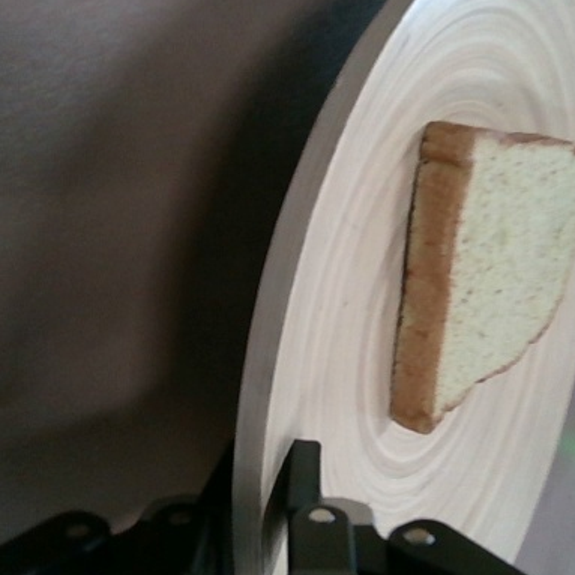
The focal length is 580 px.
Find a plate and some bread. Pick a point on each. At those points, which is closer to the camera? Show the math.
Plate: pixel (331, 287), depth ≈ 17.1 cm
Bread: pixel (496, 270), depth ≈ 23.8 cm
Comparison: 17.1 < 23.8
Closer to the camera: plate
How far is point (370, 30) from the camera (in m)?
0.138
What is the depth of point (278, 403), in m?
0.126
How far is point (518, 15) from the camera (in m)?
0.213
